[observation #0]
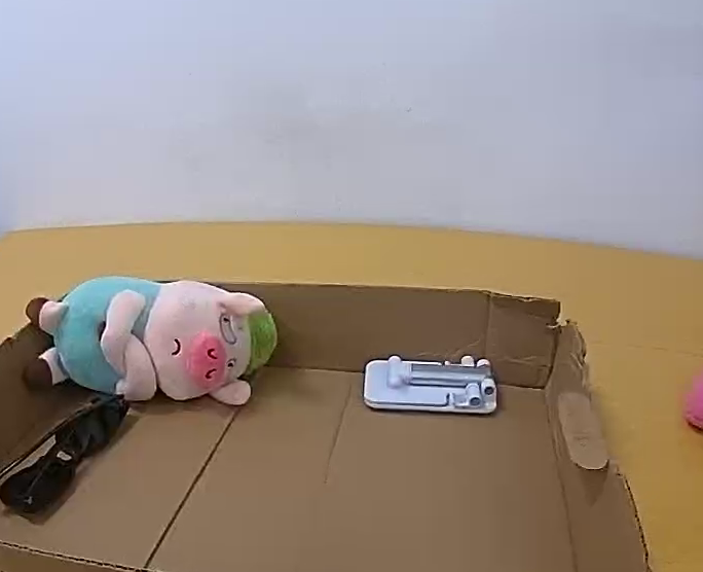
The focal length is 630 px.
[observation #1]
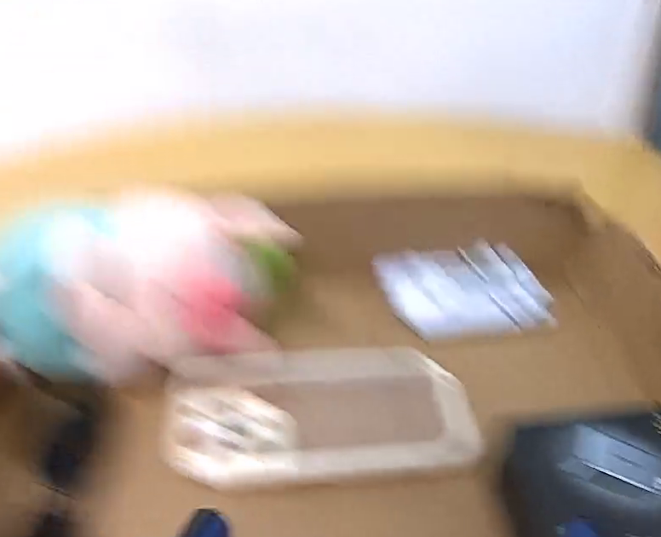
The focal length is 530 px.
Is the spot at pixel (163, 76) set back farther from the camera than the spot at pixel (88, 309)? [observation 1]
yep
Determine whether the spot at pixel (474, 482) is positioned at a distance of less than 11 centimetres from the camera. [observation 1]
nope
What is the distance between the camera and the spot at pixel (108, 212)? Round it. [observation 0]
approximately 110 centimetres
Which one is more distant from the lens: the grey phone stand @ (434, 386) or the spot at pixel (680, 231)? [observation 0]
the spot at pixel (680, 231)
